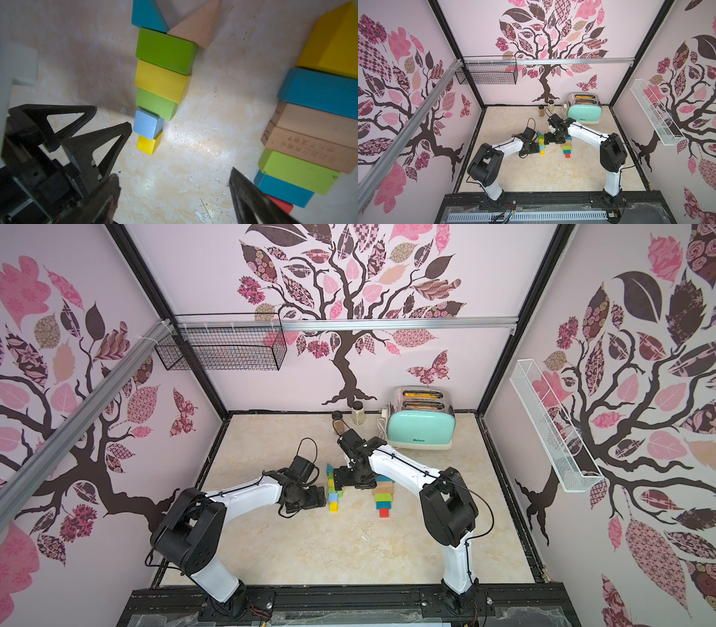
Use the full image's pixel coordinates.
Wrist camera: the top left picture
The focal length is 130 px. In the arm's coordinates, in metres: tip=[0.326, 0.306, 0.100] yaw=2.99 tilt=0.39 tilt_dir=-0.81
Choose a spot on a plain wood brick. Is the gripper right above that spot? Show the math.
Plain wood brick: at (313, 120)
Spot straight below the gripper: (194, 132)
Offset right in the picture: about 0.115 m
Offset up in the picture: about 0.033 m
Picture right, in the arm's axes = (cos(yaw), sin(yaw)) = (cos(2.99), sin(2.99)) = (-0.989, 0.151)
Picture up, in the arm's axes = (-sin(yaw), cos(yaw)) = (-0.151, -0.989)
Move = offset right * picture right + offset up * picture up = 0.115 * (-0.989, 0.151) + 0.033 * (-0.151, -0.989) = (-0.119, -0.015) m
Target = tip + move = (0.326, 0.306) + (-0.119, -0.015) = (0.207, 0.291) m
Length of the move = sqrt((-0.119)^2 + (-0.015)^2) = 0.120 m
Lined up (within 0.02 m)? 0.120 >= 0.02, so no
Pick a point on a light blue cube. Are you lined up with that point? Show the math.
Light blue cube: at (147, 124)
Spot straight below the gripper: (194, 132)
Offset right in the picture: about -0.056 m
Offset up in the picture: about 0.015 m
Picture right, in the arm's axes = (cos(yaw), sin(yaw)) = (cos(2.99), sin(2.99)) = (-0.989, 0.151)
Picture up, in the arm's axes = (-sin(yaw), cos(yaw)) = (-0.151, -0.989)
Move = offset right * picture right + offset up * picture up = -0.056 * (-0.989, 0.151) + 0.015 * (-0.151, -0.989) = (0.053, -0.023) m
Target = tip + move = (0.326, 0.306) + (0.053, -0.023) = (0.379, 0.283) m
Length of the move = sqrt(0.053^2 + (-0.023)^2) = 0.058 m
Lined up (within 0.02 m)? 0.058 >= 0.02, so no
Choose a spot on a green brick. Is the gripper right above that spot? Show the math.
Green brick: at (164, 50)
Spot straight below the gripper: (194, 132)
Offset right in the picture: about -0.030 m
Offset up in the picture: about 0.095 m
Picture right, in the arm's axes = (cos(yaw), sin(yaw)) = (cos(2.99), sin(2.99)) = (-0.989, 0.151)
Picture up, in the arm's axes = (-sin(yaw), cos(yaw)) = (-0.151, -0.989)
Move = offset right * picture right + offset up * picture up = -0.030 * (-0.989, 0.151) + 0.095 * (-0.151, -0.989) = (0.015, -0.098) m
Target = tip + move = (0.326, 0.306) + (0.015, -0.098) = (0.341, 0.208) m
Length of the move = sqrt(0.015^2 + (-0.098)^2) = 0.099 m
Lined up (within 0.02 m)? 0.099 >= 0.02, so no
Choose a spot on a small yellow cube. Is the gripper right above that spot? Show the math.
Small yellow cube: at (148, 143)
Spot straight below the gripper: (194, 132)
Offset right in the picture: about -0.059 m
Offset up in the picture: about -0.013 m
Picture right, in the arm's axes = (cos(yaw), sin(yaw)) = (cos(2.99), sin(2.99)) = (-0.989, 0.151)
Picture up, in the arm's axes = (-sin(yaw), cos(yaw)) = (-0.151, -0.989)
Move = offset right * picture right + offset up * picture up = -0.059 * (-0.989, 0.151) + (-0.013) * (-0.151, -0.989) = (0.060, 0.004) m
Target = tip + move = (0.326, 0.306) + (0.060, 0.004) = (0.386, 0.310) m
Length of the move = sqrt(0.060^2 + 0.004^2) = 0.060 m
Lined up (within 0.02 m)? 0.060 >= 0.02, so no
